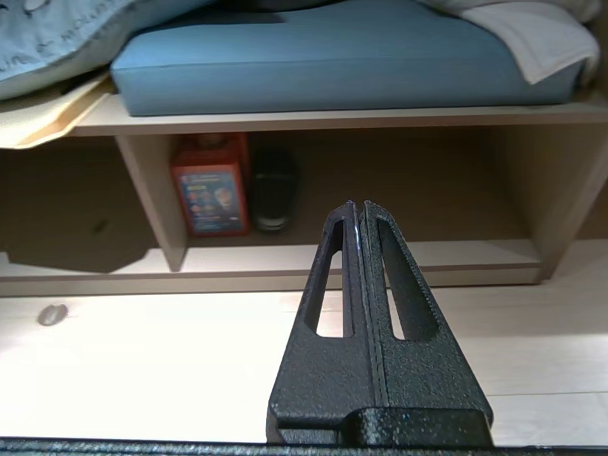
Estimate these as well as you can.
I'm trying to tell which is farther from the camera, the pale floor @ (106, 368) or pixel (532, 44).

pale floor @ (106, 368)

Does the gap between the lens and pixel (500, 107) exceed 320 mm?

yes

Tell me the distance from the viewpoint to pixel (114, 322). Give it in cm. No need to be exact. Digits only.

90

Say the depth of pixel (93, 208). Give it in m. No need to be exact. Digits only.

1.05

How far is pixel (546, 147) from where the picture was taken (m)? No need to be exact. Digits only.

0.83

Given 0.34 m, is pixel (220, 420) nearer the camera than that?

no

